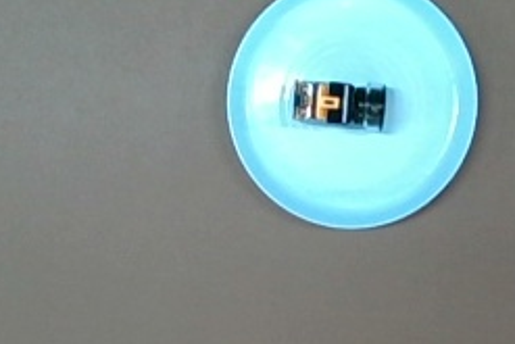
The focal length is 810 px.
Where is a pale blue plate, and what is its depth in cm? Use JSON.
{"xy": [351, 26], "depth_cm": 60.1}
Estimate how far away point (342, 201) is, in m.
0.620
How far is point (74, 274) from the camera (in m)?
0.641
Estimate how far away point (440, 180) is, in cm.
61.0
